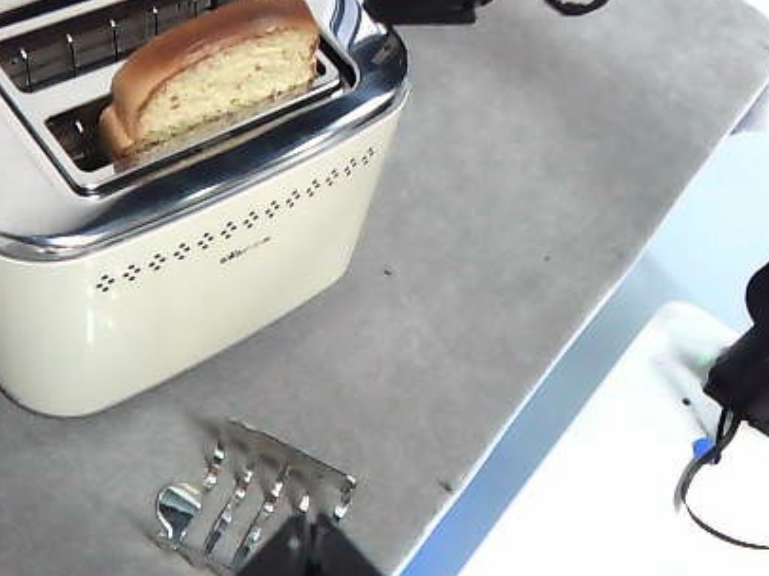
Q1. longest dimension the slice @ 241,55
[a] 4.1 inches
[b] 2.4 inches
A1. a

